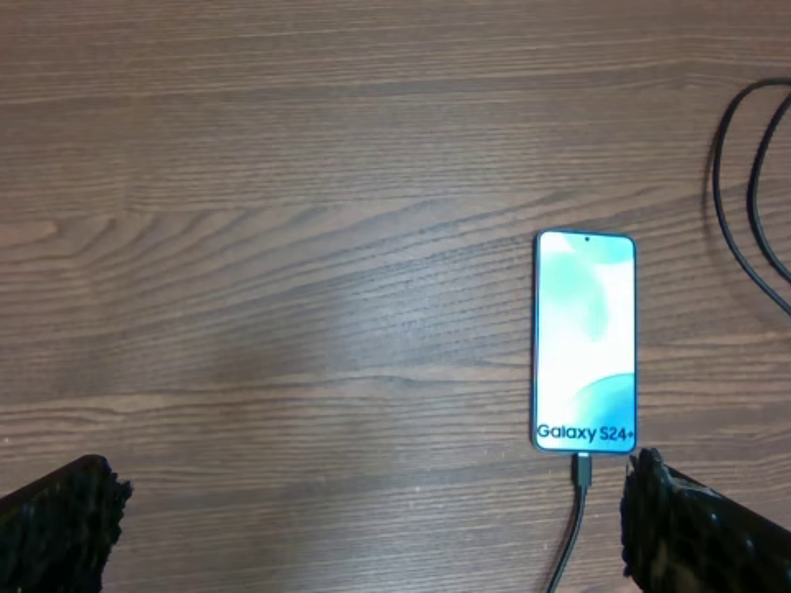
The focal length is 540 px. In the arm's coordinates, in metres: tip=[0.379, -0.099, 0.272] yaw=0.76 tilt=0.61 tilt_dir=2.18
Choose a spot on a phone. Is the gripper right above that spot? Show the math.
Phone: at (584, 401)
Where the gripper would land: (334, 406)
Error right in the picture ≈ 0.175 m
Error up in the picture ≈ 0.004 m
Picture right, in the arm's axes = (cos(yaw), sin(yaw)) = (cos(0.76), sin(0.76)) = (0.725, 0.689)
Picture up, in the arm's axes = (-sin(yaw), cos(yaw)) = (-0.689, 0.725)
Move = error right · picture right + error up · picture up = 0.175 · (0.725, 0.689) + 0.004 · (-0.689, 0.725) = (0.124, 0.123) m
Target = tip + move = (0.379, -0.099) + (0.124, 0.123) = (0.503, 0.024) m
Length of the move = √(0.124² + 0.123²) = 0.175 m
Lined up (within 0.02 m)? 0.175 ≥ 0.02, so no
